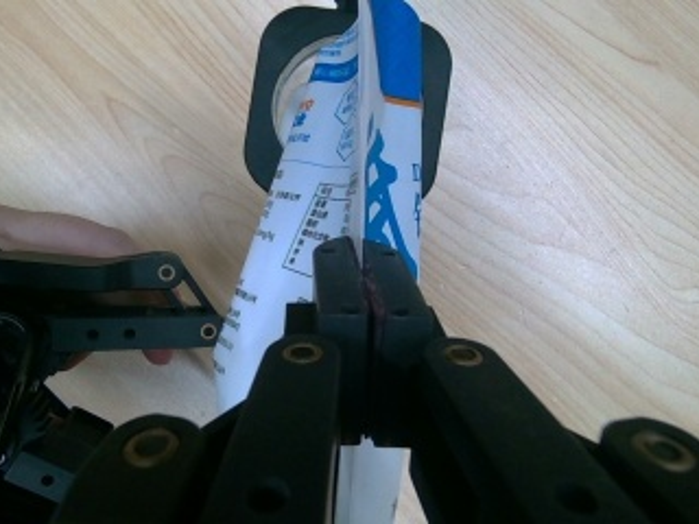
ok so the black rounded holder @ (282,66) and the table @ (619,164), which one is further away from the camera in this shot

table

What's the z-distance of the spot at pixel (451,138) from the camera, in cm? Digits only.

26

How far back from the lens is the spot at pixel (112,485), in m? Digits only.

0.05

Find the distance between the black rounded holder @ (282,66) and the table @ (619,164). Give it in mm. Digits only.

195

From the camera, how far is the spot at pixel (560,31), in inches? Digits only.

10

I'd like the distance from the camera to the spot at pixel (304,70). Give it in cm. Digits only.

18

